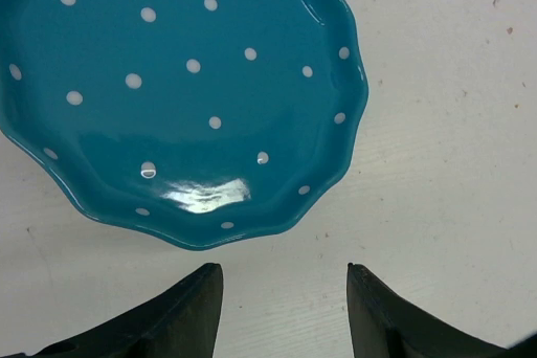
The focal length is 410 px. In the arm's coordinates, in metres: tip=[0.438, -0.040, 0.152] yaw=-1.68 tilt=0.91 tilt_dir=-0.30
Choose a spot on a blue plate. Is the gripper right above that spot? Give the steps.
Blue plate: at (171, 96)
Going straight down, the gripper lands at: (242, 251)
Gap right in the image ≈ -0.044 m
Gap up in the image ≈ 0.086 m
Image right, in the arm's axes = (cos(yaw), sin(yaw)) = (cos(-1.68), sin(-1.68)) = (-0.109, -0.994)
Image up, in the arm's axes = (-sin(yaw), cos(yaw)) = (0.994, -0.109)
Move = gap right × image right + gap up × image up = -0.044 × (-0.109, -0.994) + 0.086 × (0.994, -0.109) = (0.090, 0.034) m
Goal = tip + move = (0.438, -0.040) + (0.090, 0.034) = (0.528, -0.006) m
Distance to move = √(0.090² + 0.034²) = 0.096 m
Lined up (within 0.02 m)? 0.096 ≥ 0.02, so no
